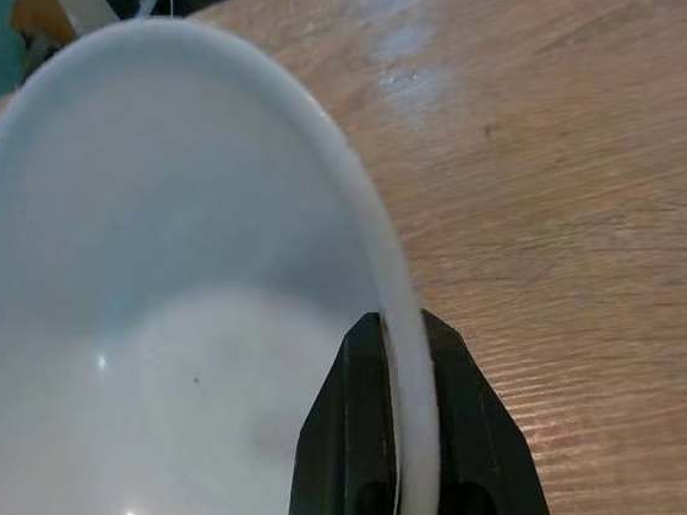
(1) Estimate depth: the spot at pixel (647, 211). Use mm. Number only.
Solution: 193
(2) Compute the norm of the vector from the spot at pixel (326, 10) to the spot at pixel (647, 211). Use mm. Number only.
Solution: 233
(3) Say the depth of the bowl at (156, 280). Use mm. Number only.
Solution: 137
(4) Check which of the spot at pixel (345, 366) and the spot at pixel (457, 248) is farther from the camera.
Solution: spot at pixel (457, 248)
